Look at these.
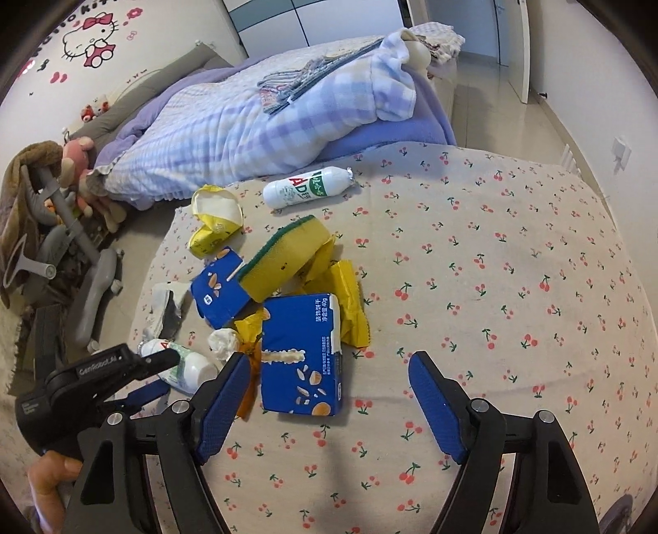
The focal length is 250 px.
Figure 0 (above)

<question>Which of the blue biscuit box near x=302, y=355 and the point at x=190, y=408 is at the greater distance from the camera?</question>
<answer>the blue biscuit box near x=302, y=355</answer>
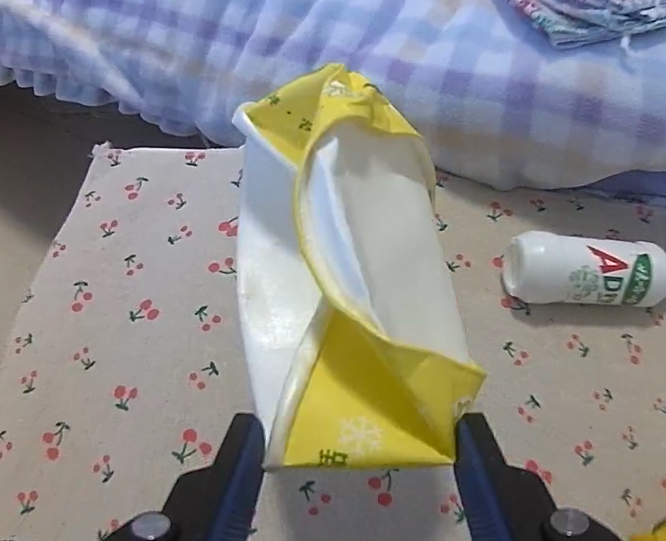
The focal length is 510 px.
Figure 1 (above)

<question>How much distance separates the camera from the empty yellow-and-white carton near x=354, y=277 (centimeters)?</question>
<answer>10.8cm</answer>
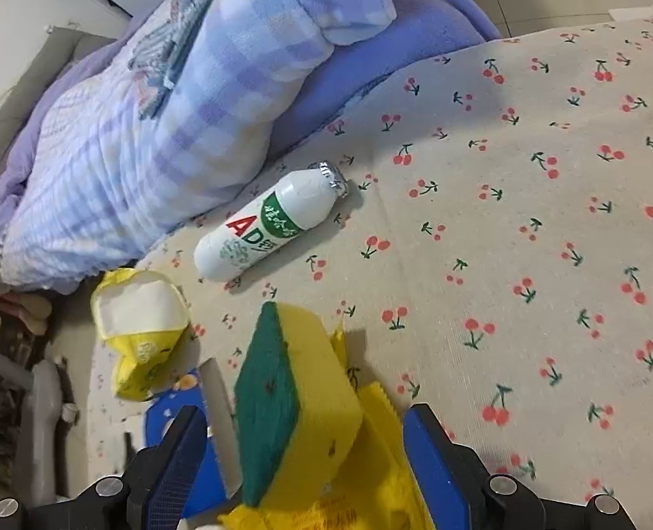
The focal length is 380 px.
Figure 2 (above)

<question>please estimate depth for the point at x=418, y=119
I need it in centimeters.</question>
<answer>23.4cm</answer>
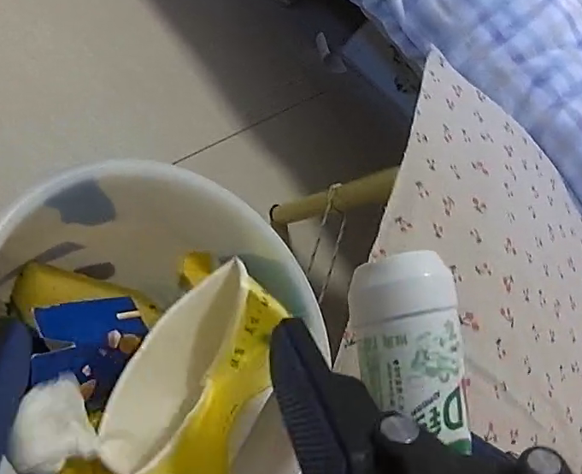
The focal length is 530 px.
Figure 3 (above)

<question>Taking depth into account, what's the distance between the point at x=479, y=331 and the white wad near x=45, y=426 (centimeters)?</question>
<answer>26.5cm</answer>
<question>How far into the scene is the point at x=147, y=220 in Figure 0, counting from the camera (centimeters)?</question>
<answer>115.3cm</answer>
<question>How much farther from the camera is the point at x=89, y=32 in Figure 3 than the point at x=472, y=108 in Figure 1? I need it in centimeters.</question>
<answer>38.3cm</answer>
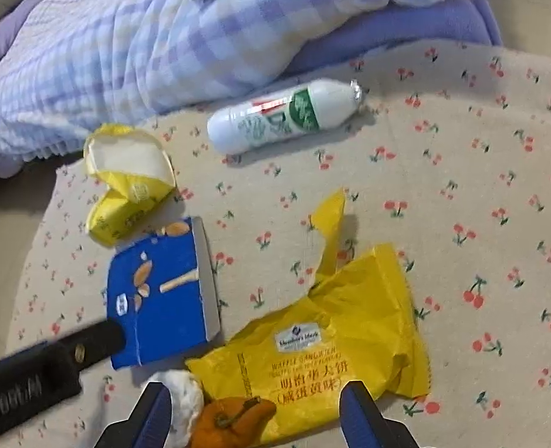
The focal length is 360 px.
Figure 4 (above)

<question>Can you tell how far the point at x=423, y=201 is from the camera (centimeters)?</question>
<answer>20.8cm</answer>
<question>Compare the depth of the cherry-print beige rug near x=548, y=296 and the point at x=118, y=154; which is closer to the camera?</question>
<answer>the cherry-print beige rug near x=548, y=296</answer>
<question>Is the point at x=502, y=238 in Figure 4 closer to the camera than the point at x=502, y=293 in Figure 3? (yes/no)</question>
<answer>yes</answer>
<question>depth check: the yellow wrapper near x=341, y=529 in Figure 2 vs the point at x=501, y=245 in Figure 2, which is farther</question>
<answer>the point at x=501, y=245 in Figure 2</answer>
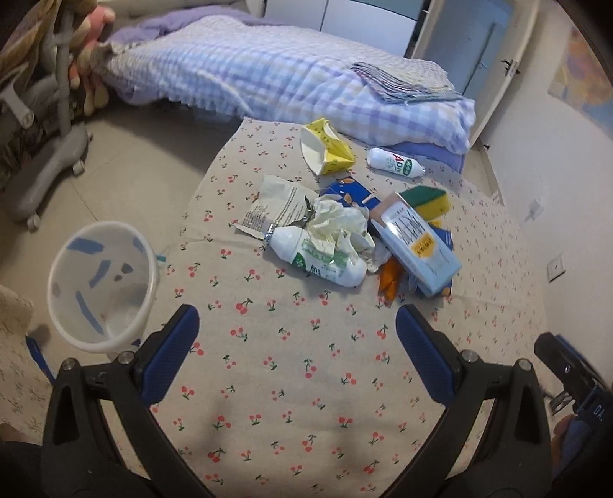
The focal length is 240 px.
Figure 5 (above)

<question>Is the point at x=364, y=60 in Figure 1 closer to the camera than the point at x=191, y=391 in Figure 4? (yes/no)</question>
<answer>no</answer>
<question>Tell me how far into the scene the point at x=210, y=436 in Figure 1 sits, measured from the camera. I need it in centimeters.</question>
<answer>20.1cm</answer>
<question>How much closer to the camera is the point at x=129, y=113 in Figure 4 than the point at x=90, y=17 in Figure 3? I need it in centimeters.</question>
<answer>24.2cm</answer>
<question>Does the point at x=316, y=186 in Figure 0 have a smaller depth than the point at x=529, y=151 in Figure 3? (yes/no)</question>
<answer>yes</answer>
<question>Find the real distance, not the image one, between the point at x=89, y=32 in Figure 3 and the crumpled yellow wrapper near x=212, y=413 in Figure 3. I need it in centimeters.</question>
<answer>60.1cm</answer>
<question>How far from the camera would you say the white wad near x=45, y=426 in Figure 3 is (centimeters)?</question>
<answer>19.8cm</answer>
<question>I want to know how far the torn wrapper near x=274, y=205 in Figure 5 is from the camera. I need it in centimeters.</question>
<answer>29.1cm</answer>
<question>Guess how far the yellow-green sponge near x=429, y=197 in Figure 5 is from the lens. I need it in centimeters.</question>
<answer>25.8cm</answer>
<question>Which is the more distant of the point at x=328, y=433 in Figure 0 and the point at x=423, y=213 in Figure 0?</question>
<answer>the point at x=423, y=213 in Figure 0</answer>
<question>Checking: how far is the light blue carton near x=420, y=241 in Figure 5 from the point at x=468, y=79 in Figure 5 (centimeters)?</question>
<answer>415.4cm</answer>
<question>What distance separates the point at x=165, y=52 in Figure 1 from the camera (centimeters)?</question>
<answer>37.5cm</answer>
